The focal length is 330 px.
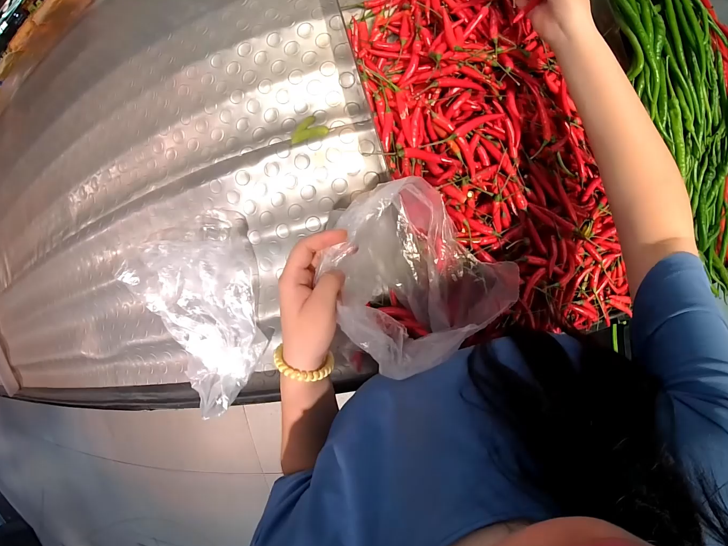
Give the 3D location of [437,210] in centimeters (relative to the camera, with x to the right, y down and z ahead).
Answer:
(7.4, -6.5, 33.1)

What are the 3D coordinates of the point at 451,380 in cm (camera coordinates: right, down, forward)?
(6.9, 8.8, 25.2)

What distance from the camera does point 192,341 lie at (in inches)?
19.25

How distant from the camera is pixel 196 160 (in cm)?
42.5

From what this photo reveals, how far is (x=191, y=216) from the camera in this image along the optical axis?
454 mm

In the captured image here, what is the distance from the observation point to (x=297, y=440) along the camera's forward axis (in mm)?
334

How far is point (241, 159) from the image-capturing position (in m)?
0.424

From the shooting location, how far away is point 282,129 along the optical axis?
0.417 m

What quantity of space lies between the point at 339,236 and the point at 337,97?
0.233m

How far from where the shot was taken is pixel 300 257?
28.4 centimetres

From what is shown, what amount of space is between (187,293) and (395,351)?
36.7 centimetres

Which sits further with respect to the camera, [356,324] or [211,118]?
[211,118]

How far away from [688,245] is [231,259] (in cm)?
53.5

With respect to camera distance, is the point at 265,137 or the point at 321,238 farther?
the point at 265,137

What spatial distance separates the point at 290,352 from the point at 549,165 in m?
0.367

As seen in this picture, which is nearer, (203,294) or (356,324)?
(356,324)

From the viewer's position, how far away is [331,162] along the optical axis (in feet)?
1.406

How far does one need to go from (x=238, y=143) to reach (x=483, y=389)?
1.415ft

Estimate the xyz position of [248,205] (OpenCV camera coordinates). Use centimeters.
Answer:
(-17.0, -9.5, 45.0)

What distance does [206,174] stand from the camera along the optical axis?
1.401 feet

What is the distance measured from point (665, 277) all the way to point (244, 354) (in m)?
0.516
